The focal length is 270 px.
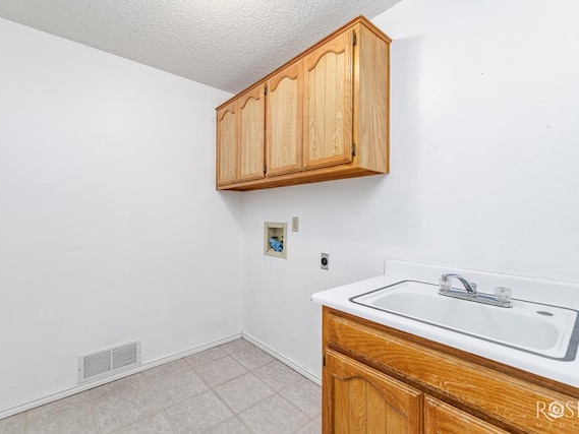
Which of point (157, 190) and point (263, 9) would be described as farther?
point (157, 190)

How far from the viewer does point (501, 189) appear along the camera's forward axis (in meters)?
1.25

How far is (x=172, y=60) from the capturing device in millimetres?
2057

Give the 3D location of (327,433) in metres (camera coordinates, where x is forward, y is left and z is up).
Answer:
(1.20, -0.16, -0.94)

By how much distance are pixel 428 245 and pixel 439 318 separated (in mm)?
371

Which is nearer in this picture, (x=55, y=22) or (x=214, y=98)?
(x=55, y=22)

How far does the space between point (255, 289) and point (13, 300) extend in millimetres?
1702

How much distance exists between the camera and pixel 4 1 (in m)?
1.45

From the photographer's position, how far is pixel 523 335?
1063 mm

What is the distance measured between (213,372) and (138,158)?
1.77m

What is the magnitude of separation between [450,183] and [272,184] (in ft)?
3.94

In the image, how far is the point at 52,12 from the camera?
1542 mm

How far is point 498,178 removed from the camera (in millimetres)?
1255

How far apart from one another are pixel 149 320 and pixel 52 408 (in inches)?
28.3

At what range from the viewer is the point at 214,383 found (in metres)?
1.94

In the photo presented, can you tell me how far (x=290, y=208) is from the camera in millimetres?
2229

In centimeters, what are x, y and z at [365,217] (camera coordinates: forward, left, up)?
(173, -47, 0)

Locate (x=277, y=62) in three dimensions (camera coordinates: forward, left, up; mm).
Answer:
(2123, 100, 1205)

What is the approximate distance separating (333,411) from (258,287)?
146cm

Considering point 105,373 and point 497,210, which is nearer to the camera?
point 497,210

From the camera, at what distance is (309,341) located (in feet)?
6.76

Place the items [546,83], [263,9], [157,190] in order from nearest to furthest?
[546,83] → [263,9] → [157,190]

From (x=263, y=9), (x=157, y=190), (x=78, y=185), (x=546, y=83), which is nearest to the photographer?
(x=546, y=83)
